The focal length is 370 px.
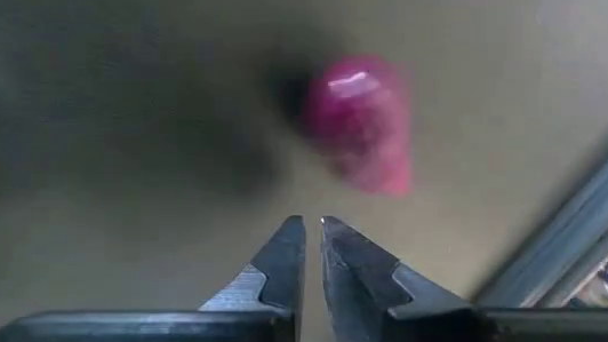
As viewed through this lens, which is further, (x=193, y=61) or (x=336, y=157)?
(x=336, y=157)

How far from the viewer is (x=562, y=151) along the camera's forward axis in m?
0.181

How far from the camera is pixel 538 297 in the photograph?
0.762ft

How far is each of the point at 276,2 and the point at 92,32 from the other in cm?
3.9

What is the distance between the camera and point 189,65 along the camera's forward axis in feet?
0.271

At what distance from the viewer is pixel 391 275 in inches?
2.82

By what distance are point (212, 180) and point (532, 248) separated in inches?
8.28

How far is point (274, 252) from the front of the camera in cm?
8.0

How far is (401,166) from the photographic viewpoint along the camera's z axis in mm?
118

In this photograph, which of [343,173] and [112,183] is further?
[343,173]

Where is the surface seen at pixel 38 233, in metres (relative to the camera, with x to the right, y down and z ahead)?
(-0.062, 0.015, 0.083)

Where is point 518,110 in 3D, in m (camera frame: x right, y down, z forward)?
(0.083, -0.024, 0.148)

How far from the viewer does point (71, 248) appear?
8.8cm

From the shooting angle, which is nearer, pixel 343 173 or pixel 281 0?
pixel 281 0

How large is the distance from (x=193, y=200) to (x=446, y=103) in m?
0.086

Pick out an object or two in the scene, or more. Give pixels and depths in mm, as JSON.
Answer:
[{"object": "eggplant", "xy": [361, 129], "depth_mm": 100}]

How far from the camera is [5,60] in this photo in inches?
2.61

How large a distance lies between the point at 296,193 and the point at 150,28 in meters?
0.060
